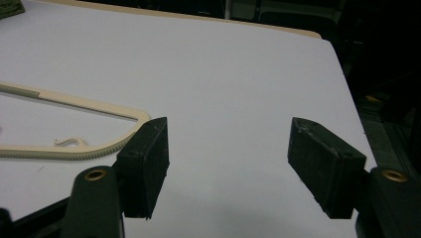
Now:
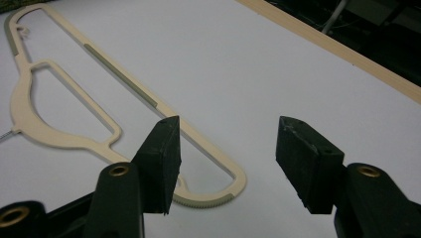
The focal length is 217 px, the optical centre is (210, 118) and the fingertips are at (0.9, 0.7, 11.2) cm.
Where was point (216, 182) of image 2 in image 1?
[118, 130]
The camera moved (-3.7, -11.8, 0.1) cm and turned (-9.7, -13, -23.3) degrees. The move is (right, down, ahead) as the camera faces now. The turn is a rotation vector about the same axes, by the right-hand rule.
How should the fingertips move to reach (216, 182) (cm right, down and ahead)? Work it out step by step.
Same point in image 1: (118, 130)
Lens distortion: small
Corrected for the turn = (118, 130) rotated by (9.7, 13, 23.3) degrees = (179, 68)
Disparity in y = 68 - 182 = -114 px
Pixels from centre = 68 - 118 = -50 px
Depth = (focal length * move down - pixels from centre * move ahead) / disparity = (217 * (-11.8) - (-50) * 0.1) / (-114) = (-2560.6 - (-5)) / (-114) = -2555.6 / (-114) = 22.4 cm
Right of the camera = (x - centre x) * depth / focal length = (216 - 210) * 22.4 / 217 = 0.6 cm
Down from the camera = (y - centre y) * depth / focal length = (182 - 118) * 22.4 / 217 = 6.6 cm
Offset = (right, down, depth) - fingertips = (0.6, 6.6, 22.4) - (0.9, 0.7, 11.2) = (-0.3, 5.9, 11.2) cm
Between the fingers? no
